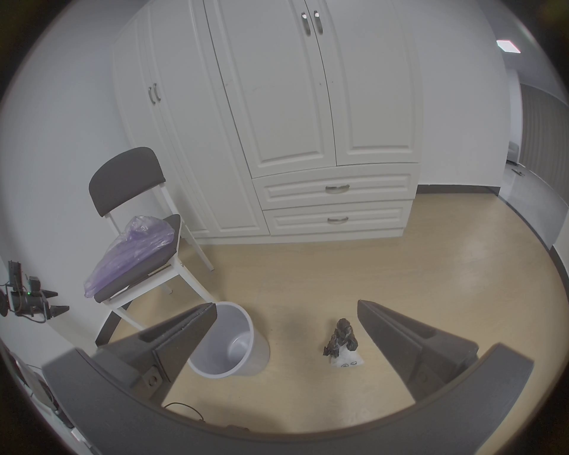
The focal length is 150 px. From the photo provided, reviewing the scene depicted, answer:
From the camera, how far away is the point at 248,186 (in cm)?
75.3

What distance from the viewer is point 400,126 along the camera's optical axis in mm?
456

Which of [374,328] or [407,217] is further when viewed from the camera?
[407,217]

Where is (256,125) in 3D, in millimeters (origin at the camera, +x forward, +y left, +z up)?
(566, 118, 427)

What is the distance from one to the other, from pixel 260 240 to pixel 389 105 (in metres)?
0.97

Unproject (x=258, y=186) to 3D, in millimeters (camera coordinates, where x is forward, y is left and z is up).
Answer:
(739, 129, 205)

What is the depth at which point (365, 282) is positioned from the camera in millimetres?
636

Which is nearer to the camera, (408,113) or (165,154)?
(408,113)

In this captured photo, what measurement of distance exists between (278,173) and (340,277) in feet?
1.86

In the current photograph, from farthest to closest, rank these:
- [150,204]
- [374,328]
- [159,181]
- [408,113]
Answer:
[150,204] > [159,181] > [408,113] > [374,328]

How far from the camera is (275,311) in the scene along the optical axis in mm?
621

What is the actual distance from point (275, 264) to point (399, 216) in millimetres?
730

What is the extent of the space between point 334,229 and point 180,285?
40.08 inches

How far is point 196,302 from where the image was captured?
72.3 centimetres

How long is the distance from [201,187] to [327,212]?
716 mm

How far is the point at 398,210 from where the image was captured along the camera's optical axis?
67.8cm

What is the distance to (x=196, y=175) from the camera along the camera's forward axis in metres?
0.75

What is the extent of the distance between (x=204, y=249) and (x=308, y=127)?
42.15 inches

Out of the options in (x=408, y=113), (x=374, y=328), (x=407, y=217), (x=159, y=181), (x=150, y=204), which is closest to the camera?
(x=374, y=328)

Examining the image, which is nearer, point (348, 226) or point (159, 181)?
point (159, 181)

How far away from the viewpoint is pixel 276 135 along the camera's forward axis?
584 millimetres

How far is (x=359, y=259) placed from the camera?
2.448ft

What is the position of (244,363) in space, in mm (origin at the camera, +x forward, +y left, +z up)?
(287, 97, -323)
